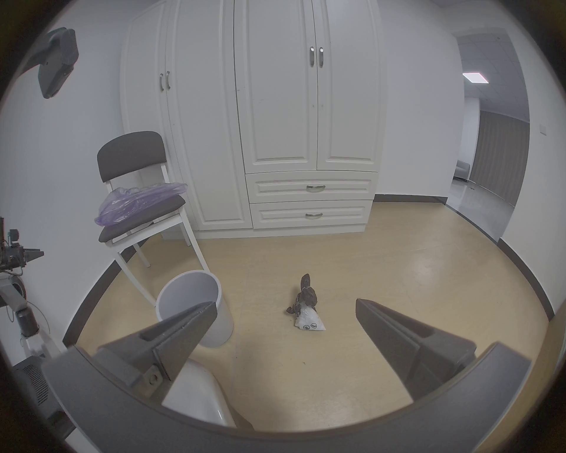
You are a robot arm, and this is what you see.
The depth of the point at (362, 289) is 658 millimetres.
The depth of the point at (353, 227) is 1026 millimetres.
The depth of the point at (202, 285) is 513 millimetres.
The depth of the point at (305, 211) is 945 millimetres.
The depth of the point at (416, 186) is 1382 millimetres.
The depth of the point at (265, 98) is 604 millimetres.
